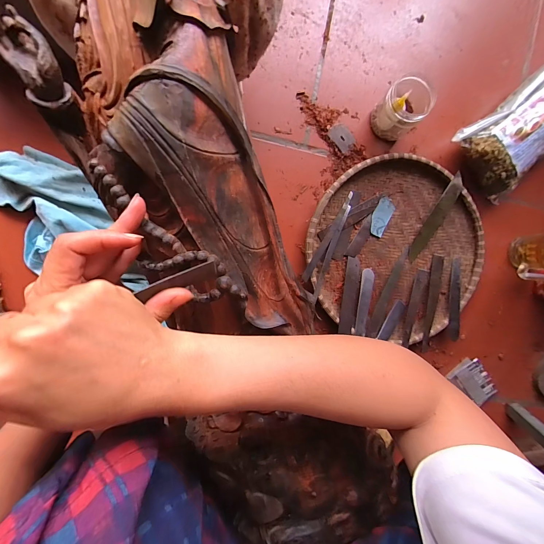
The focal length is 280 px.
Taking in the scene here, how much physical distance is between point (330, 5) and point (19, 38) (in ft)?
1.671

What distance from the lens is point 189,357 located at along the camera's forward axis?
176 mm

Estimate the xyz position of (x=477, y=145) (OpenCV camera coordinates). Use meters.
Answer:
(0.365, -0.224, 0.493)

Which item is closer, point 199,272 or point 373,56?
point 199,272

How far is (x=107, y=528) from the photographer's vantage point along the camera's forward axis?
0.140 m

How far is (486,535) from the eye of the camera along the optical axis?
160 millimetres

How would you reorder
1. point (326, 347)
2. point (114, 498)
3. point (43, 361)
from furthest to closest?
point (326, 347), point (114, 498), point (43, 361)

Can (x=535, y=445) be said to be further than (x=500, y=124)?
Yes

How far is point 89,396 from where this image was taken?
0.460ft

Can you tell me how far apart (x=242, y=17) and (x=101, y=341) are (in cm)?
40.1

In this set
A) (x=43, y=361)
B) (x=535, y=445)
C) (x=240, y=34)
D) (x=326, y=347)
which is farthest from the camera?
(x=535, y=445)

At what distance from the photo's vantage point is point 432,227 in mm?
529

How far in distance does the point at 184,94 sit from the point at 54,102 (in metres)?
0.107

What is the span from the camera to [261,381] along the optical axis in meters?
0.187

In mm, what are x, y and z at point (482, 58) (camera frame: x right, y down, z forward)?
(413, -418, 543)

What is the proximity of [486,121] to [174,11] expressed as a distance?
0.551 m

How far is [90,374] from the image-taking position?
14.0 cm

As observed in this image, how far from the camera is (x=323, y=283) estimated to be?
0.510m

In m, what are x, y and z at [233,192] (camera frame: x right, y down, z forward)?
(-0.031, -0.066, 0.229)

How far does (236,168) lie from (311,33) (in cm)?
44.3

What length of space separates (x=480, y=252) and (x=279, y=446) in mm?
514

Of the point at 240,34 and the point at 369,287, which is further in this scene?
the point at 369,287

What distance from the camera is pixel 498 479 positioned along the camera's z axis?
176 millimetres
